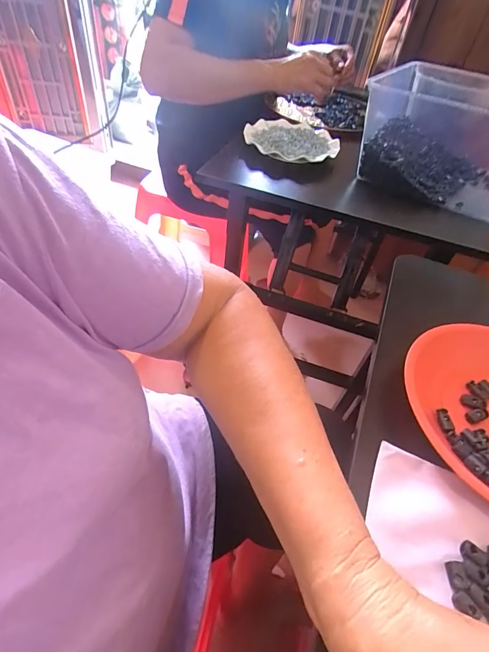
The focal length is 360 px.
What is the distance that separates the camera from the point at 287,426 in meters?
0.227

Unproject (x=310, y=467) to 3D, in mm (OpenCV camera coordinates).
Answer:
(38, 82, 206)

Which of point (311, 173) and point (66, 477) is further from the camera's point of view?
point (311, 173)

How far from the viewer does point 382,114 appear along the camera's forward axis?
2.192ft

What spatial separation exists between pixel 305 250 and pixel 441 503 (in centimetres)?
85.6

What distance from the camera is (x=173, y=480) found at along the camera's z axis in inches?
12.23

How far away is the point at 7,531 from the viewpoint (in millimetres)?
164

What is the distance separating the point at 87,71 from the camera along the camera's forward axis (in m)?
1.739

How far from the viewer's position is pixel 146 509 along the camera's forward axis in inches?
9.74

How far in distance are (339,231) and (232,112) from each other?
2.799ft

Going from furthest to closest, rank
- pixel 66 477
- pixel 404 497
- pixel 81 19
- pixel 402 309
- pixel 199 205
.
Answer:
pixel 81 19
pixel 199 205
pixel 402 309
pixel 404 497
pixel 66 477

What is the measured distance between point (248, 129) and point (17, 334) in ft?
2.174

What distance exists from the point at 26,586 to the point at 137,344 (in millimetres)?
149

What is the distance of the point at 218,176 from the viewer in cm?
58.6

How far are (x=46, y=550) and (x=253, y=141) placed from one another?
676mm

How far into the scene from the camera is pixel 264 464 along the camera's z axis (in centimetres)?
22.3

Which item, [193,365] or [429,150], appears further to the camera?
[429,150]

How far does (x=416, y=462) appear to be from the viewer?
28.3 centimetres

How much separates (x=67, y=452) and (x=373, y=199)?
645 millimetres

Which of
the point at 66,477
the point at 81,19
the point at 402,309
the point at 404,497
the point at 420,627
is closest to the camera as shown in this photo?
the point at 420,627

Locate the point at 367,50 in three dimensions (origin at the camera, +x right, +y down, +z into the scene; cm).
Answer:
(43.6, -97.9, 126.2)

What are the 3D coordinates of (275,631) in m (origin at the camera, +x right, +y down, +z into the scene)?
(0.066, 0.652, 0.759)

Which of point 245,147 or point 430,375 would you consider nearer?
point 430,375
